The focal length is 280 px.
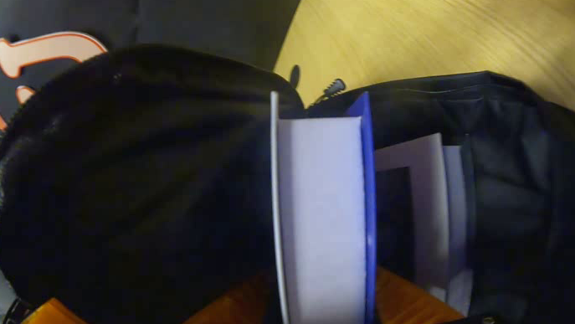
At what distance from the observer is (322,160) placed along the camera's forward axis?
0.318ft

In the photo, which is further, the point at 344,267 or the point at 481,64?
the point at 481,64

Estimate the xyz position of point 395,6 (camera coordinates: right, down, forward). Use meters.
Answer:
(0.106, -0.180, 0.214)

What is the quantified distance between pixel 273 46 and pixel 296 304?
57.2 centimetres

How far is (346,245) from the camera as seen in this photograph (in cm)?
9.2

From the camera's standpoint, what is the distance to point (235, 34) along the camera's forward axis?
48.1 cm

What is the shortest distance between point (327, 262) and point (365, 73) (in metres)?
0.25

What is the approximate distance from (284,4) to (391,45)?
0.33 m

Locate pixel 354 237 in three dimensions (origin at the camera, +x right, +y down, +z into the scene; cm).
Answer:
(2.4, 3.1, 9.2)

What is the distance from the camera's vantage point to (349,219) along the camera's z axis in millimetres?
93

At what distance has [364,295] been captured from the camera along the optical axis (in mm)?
89

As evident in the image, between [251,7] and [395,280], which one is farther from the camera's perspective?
[251,7]

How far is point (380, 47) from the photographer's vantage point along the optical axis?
0.25m

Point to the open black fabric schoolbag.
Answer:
(527,215)

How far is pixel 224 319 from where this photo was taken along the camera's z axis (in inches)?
3.33

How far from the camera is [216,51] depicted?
1.655ft

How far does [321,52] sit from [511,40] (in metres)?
0.30

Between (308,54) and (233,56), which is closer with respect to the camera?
(308,54)
